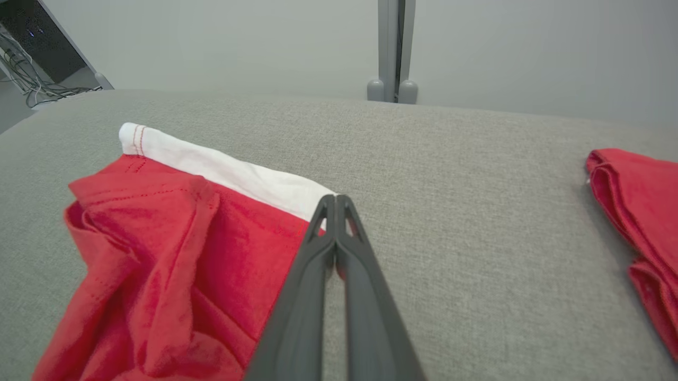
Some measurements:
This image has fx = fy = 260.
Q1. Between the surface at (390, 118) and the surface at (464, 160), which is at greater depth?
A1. Between the surface at (390, 118) and the surface at (464, 160), the one lying at greater depth is the surface at (390, 118).

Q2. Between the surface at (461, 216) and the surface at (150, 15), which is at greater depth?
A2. Between the surface at (461, 216) and the surface at (150, 15), the one lying at greater depth is the surface at (150, 15).

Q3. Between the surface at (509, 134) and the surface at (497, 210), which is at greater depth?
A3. Between the surface at (509, 134) and the surface at (497, 210), the one lying at greater depth is the surface at (509, 134).

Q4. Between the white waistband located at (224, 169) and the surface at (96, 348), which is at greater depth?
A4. Between the white waistband located at (224, 169) and the surface at (96, 348), the one lying at greater depth is the white waistband located at (224, 169).

